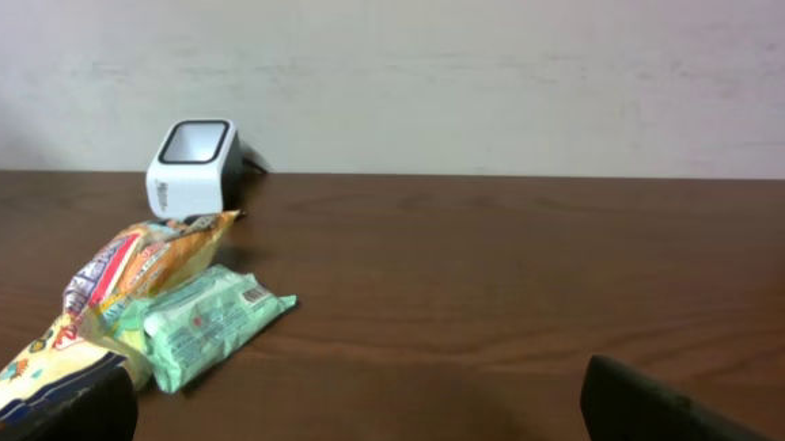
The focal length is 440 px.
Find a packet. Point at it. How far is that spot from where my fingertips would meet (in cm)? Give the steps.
Where the fingertips would meet: at (348, 404), depth ~ 9.5 cm
Packet: at (200, 319), depth ~ 31.2 cm
Forward = object depth - fingertip depth = 31.2 - 9.5 = 21.7 cm
Right of the fingertips ~ -10.5 cm
Down from the fingertips ~ 2.0 cm
Total distance = sqrt(forward**2 + right**2 + down**2) = sqrt(21.7**2 + (-10.5)**2 + 2.0**2) = 24.2 cm
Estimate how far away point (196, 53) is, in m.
0.553
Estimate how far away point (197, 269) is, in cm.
35.4
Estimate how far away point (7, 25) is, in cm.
55.8
